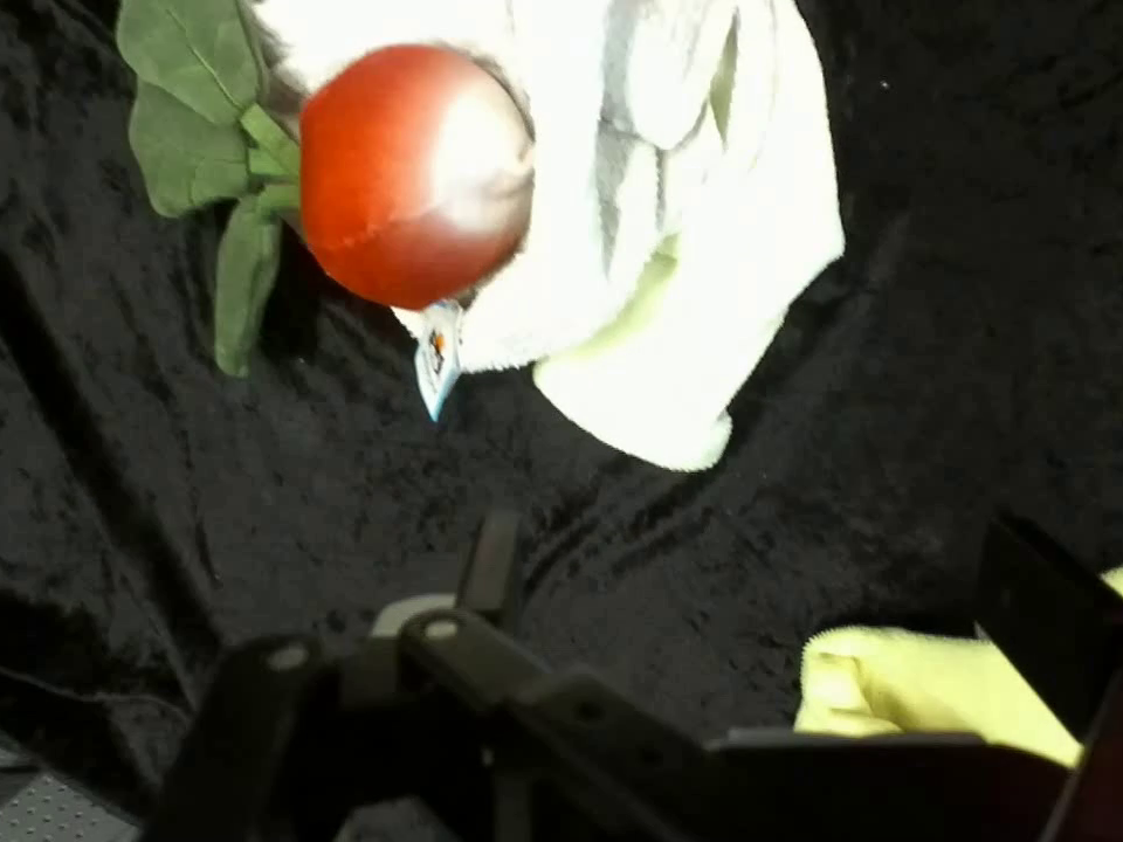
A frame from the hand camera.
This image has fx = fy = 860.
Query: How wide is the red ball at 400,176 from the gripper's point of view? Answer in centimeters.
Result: 7.1
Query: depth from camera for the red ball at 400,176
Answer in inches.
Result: 10.1
